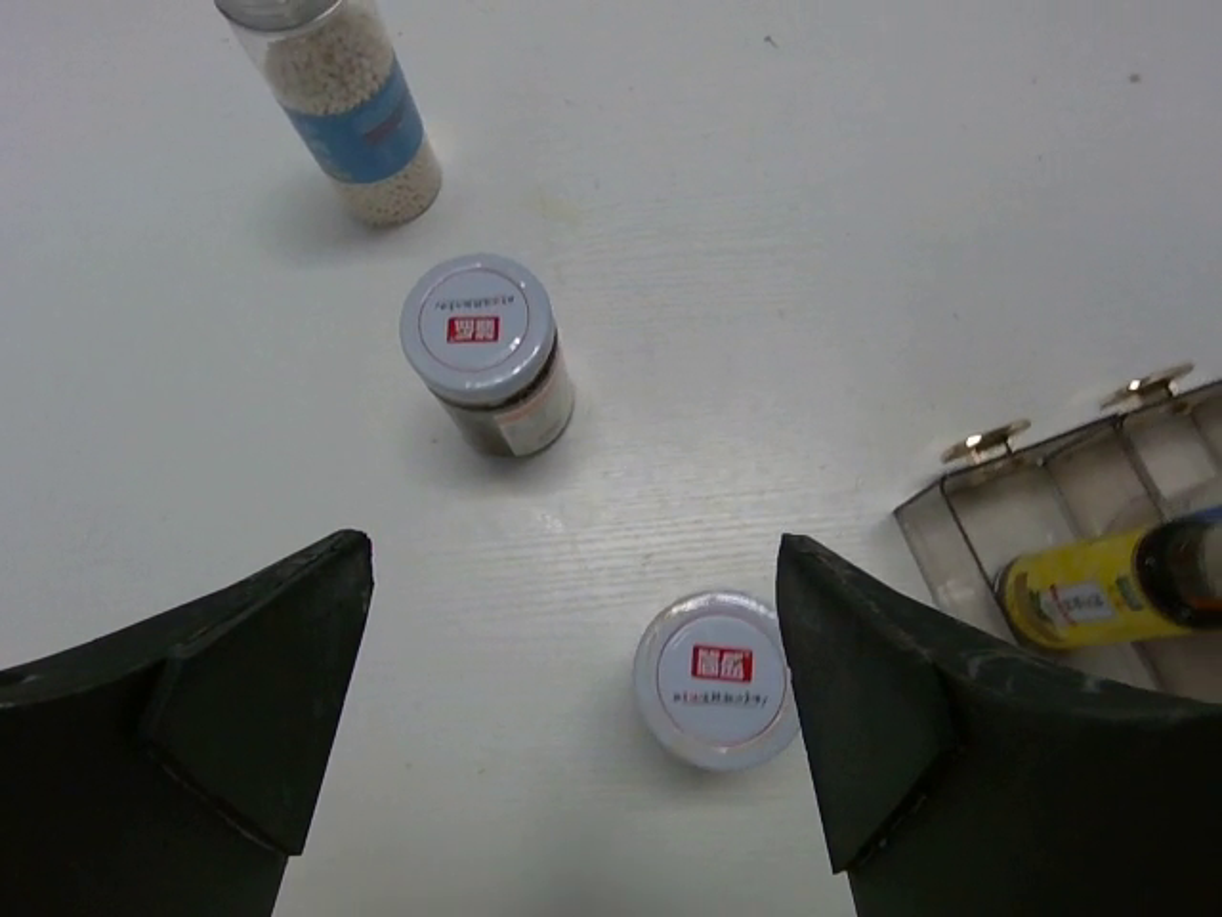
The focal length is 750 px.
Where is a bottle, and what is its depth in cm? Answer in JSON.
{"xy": [325, 52], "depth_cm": 30.5}
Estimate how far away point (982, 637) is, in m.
0.093
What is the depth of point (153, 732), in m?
0.078
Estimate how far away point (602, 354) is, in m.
0.394
